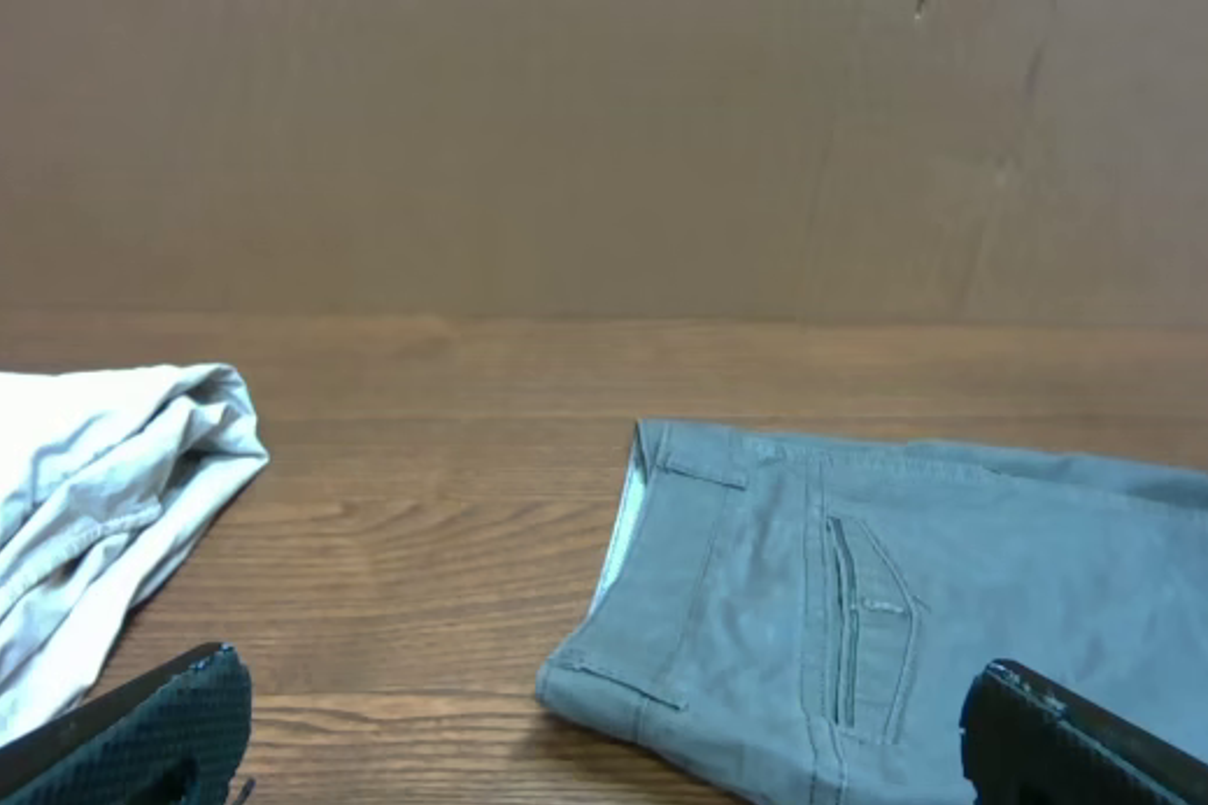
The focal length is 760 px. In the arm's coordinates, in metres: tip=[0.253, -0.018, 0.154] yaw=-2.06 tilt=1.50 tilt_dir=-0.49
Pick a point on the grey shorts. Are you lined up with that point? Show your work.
Grey shorts: pixel (834, 568)
Going straight down, the gripper lands: below the image
Gap right in the image ≈ 0.118 m
Gap up in the image ≈ 0.212 m
Image right, in the arm's axes = (cos(yaw), sin(yaw)) = (cos(-2.06), sin(-2.06)) = (-0.470, -0.883)
Image up, in the arm's axes = (-sin(yaw), cos(yaw)) = (0.883, -0.470)
Move = gap right * image right + gap up * image up = 0.118 * (-0.470, -0.883) + 0.212 * (0.883, -0.470) = (0.132, -0.204) m
New position = tip + move = (0.253, -0.018) + (0.132, -0.204) = (0.385, -0.222) m
Length of the move = sqrt(0.132^2 + (-0.204)^2) = 0.243 m
Lined up (within 0.02 m)? 0.243 >= 0.02, so no
